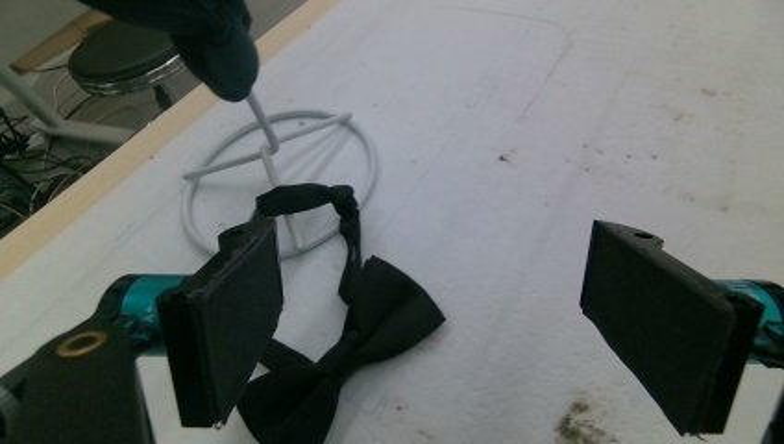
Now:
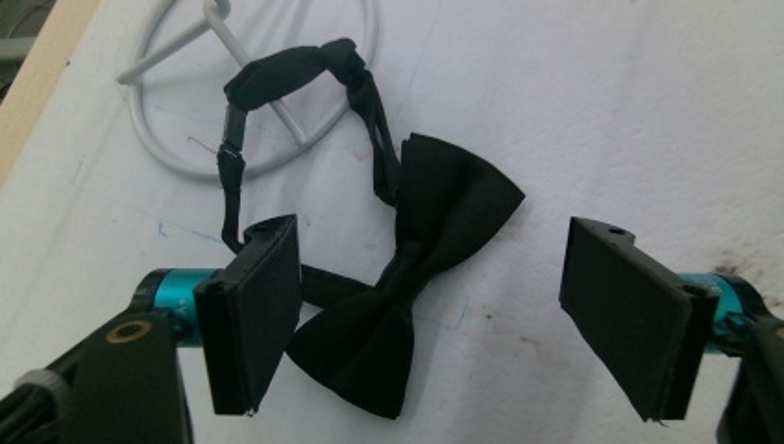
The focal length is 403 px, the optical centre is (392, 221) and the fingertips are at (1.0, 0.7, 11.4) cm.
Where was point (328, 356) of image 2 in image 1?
[267, 411]
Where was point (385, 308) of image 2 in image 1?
[320, 378]
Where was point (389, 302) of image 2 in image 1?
[323, 374]
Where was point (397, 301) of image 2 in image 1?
[330, 374]
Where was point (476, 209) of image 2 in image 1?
[406, 320]
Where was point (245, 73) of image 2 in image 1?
[273, 191]
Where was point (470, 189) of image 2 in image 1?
[406, 304]
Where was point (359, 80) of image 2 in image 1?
[349, 214]
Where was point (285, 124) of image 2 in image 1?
[290, 233]
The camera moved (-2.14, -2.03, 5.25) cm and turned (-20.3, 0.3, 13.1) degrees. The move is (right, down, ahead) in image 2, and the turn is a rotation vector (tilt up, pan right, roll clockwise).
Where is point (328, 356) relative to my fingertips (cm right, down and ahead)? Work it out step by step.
Match in image 1: (267, 411)
Lens distortion: small
Without the rotation = (267, 411) rotated by (20.3, -0.3, -13.1) degrees = (304, 278)
Disparity in y = 278 - 356 = -78 px
Pixels from centre = 278 - 221 = 57 px
Depth = (focal length * move down - pixels from centre * move ahead) / disparity = (403 * (-2.03) - 57 * 5.25) / (-78) = (-818.09 - 299.25) / (-78) = -1117.34 / (-78) = 14.3 cm
Right of the camera = (x - centre x) * depth / focal length = (328 - 392) * 14.3 / 403 = -2.3 cm
Down from the camera = (y - centre y) * depth / focal length = (356 - 221) * 14.3 / 403 = 4.8 cm
Offset = (right, down, depth) - fingertips = (-2.3, 4.8, 14.3) - (1.0, 0.7, 11.4) = (-3.3, 4.1, 2.9) cm
Would the fingertips close on that exact spot? no
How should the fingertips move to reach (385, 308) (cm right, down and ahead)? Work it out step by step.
Match in image 1: (320, 378)
Lens distortion: small
Without the rotation = (320, 378) rotated by (20.3, -0.3, -13.1) degrees = (342, 240)
Disparity in y = 240 - 308 = -68 px
Pixels from centre = 240 - 221 = 19 px
Depth = (focal length * move down - pixels from centre * move ahead) / disparity = (403 * (-2.03) - 19 * 5.25) / (-68) = (-818.09 - 99.75) / (-68) = -917.84 / (-68) = 13.5 cm
Right of the camera = (x - centre x) * depth / focal length = (385 - 392) * 13.5 / 403 = -0.2 cm
Down from the camera = (y - centre y) * depth / focal length = (308 - 221) * 13.5 / 403 = 2.9 cm
Offset = (right, down, depth) - fingertips = (-0.2, 2.9, 13.5) - (1.0, 0.7, 11.4) = (-1.2, 2.2, 2.1) cm
Would the fingertips close on that exact spot? no
